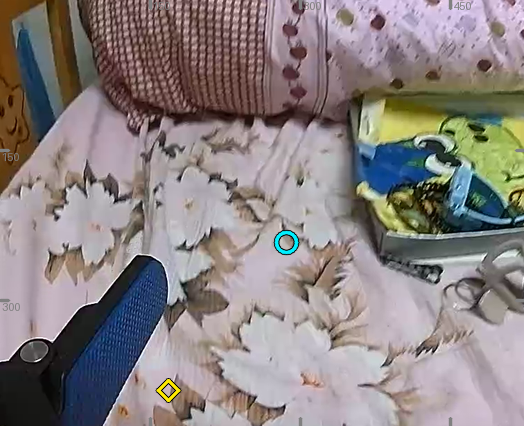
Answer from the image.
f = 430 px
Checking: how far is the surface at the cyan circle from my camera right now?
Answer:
about 37.2 centimetres
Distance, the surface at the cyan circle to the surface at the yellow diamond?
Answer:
about 16.7 centimetres
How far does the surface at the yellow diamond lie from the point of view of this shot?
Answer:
about 26.2 centimetres
